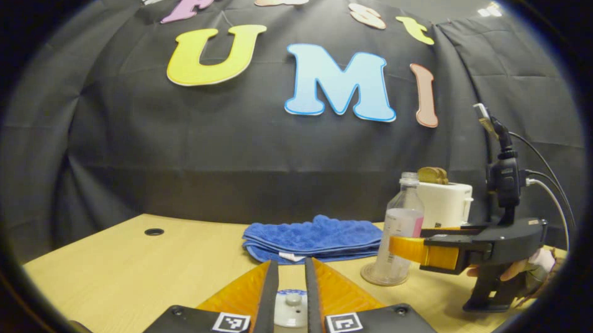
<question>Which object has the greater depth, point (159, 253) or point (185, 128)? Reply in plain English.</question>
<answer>It's point (185, 128).</answer>
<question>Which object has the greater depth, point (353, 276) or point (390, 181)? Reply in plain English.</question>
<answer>It's point (390, 181).</answer>
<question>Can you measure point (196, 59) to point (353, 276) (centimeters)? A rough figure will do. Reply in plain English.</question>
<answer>~81 cm</answer>
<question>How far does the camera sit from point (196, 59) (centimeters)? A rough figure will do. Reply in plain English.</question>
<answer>Roughly 52 cm from the viewpoint.</answer>
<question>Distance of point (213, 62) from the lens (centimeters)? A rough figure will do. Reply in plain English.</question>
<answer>The depth is 54 cm.</answer>
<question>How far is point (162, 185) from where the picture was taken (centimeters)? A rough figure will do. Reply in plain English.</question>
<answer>Maybe 52 cm.</answer>
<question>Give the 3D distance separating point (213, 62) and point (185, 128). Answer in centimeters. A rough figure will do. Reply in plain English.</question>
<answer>About 27 cm apart.</answer>
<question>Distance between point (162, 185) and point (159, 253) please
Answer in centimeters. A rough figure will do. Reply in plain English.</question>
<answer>They're about 29 cm apart.</answer>
